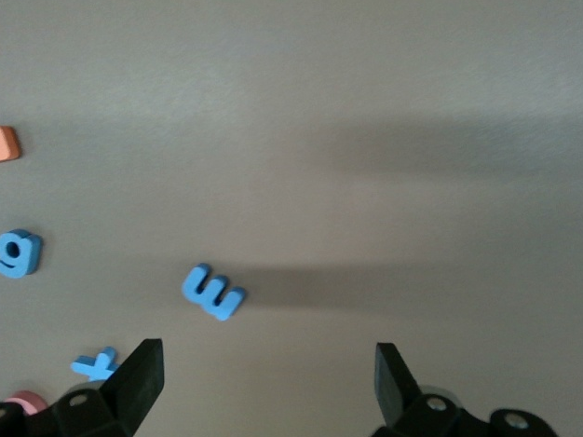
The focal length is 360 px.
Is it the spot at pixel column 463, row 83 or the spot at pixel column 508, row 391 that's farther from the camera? the spot at pixel column 508, row 391
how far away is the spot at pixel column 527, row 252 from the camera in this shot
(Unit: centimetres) around 21.7 centimeters
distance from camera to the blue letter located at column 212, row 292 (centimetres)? around 23.2 centimeters
